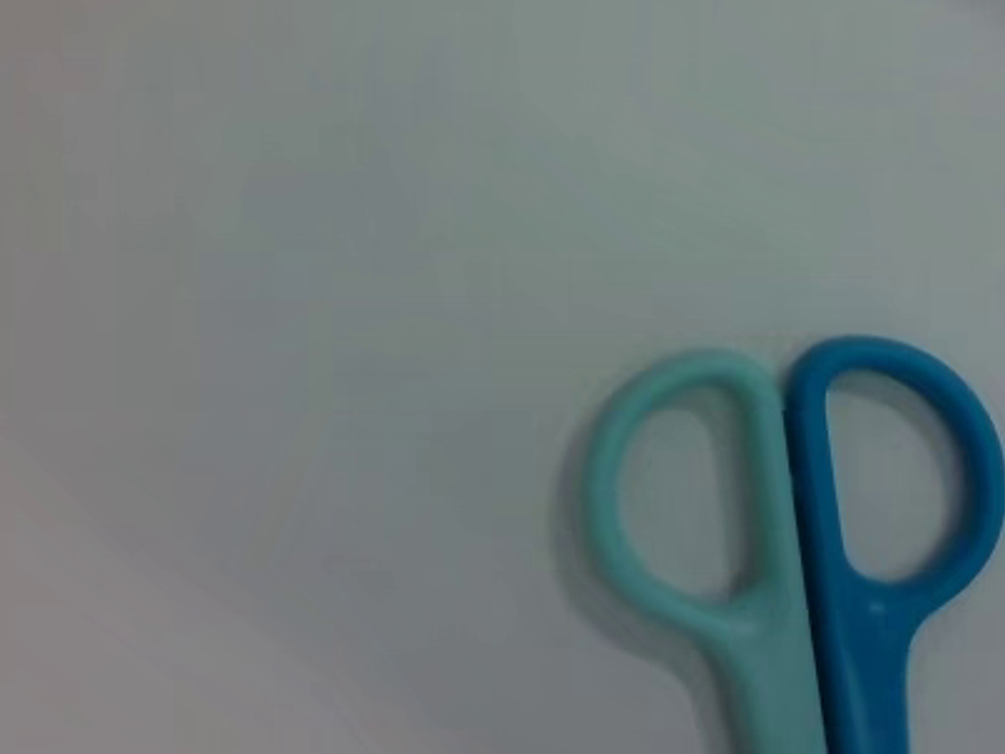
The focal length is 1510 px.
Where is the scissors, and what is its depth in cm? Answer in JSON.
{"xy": [804, 645], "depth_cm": 18.8}
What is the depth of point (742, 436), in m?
0.20
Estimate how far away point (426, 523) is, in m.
0.19
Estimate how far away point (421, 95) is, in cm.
20.2
